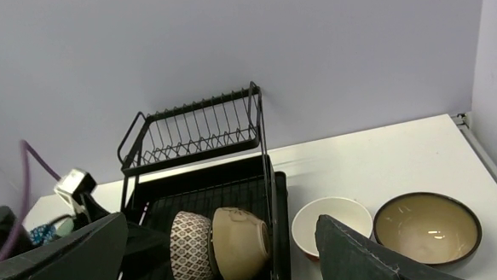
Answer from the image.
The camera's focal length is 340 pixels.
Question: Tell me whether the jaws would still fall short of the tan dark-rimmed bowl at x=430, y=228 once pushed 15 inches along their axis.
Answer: no

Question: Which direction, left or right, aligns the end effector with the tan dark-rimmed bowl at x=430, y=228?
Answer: right

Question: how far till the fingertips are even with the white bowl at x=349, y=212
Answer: about 8.4 inches

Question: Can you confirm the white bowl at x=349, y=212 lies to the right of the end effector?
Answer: yes

